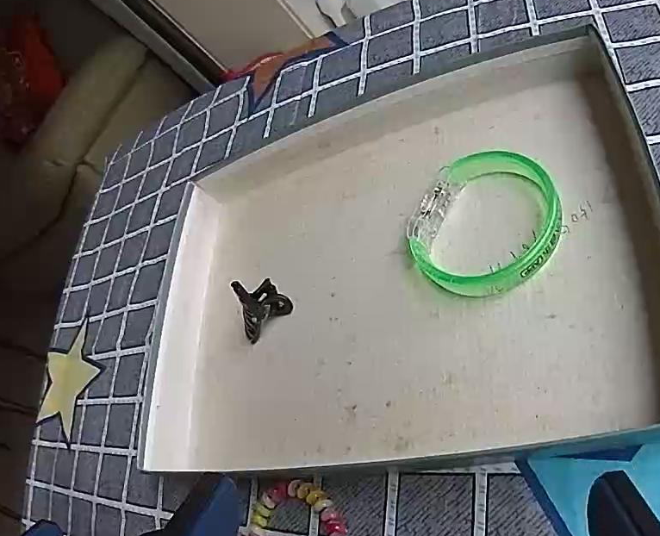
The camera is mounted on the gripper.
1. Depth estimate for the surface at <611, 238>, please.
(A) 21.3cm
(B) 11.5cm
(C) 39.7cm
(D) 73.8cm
A
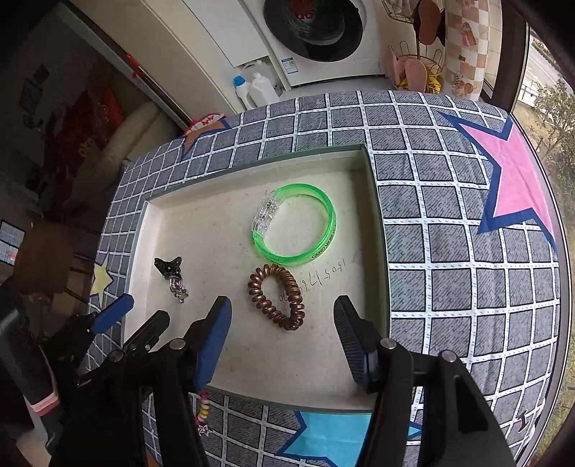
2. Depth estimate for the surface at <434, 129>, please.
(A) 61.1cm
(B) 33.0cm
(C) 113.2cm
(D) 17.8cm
D
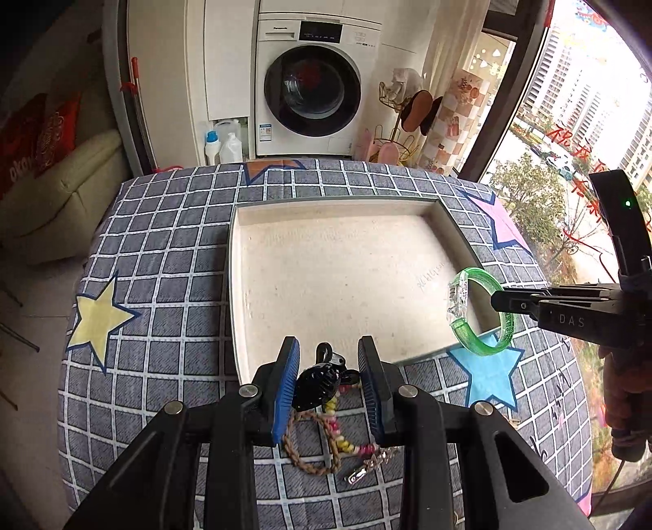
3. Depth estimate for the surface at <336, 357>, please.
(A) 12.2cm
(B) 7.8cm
A
